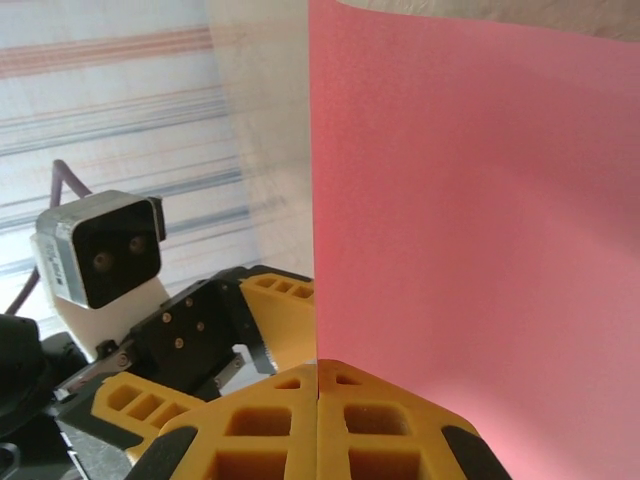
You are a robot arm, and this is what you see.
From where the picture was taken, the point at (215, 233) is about 72.0 centimetres away.
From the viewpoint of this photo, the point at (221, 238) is 72.8 centimetres away.
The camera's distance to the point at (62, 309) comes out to 17.0 centimetres.
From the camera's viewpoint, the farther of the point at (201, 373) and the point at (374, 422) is the point at (201, 373).
